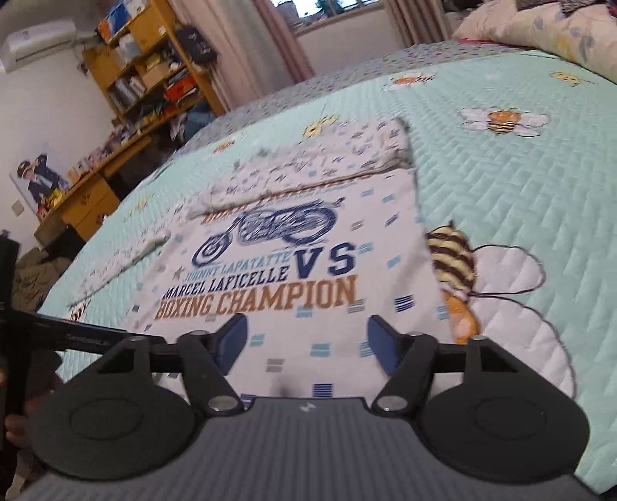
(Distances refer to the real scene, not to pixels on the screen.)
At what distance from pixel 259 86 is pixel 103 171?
144.3 cm

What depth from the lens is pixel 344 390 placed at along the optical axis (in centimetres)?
15.0

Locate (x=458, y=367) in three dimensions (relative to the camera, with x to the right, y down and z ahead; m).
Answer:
(0.047, 0.037, 0.076)

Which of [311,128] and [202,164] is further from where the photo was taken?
[202,164]

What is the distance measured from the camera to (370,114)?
19.50 inches

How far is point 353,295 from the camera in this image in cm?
19.9

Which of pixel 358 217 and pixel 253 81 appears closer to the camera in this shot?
pixel 358 217

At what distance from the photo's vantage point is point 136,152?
172.7cm

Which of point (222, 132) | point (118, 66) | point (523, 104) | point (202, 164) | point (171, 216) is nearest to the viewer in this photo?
point (523, 104)

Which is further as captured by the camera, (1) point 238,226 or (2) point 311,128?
(2) point 311,128

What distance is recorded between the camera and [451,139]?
0.314m

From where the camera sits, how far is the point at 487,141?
27.7cm

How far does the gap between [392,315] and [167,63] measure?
2676mm

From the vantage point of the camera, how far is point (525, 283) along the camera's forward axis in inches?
5.73

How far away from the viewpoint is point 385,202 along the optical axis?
0.262m

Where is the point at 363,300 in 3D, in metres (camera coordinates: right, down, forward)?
(0.037, 0.034, 0.191)

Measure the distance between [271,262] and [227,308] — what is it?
0.194ft

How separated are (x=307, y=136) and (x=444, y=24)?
6.967 ft

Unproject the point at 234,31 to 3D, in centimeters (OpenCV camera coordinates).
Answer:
(-62.4, -183.5, 183.4)

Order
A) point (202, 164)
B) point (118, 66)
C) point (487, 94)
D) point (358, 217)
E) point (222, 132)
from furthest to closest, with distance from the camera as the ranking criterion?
point (118, 66) > point (222, 132) > point (202, 164) > point (487, 94) > point (358, 217)

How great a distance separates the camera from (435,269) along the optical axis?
0.184 metres

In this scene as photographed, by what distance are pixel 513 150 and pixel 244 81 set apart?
2.422m

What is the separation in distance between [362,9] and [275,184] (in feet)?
7.849
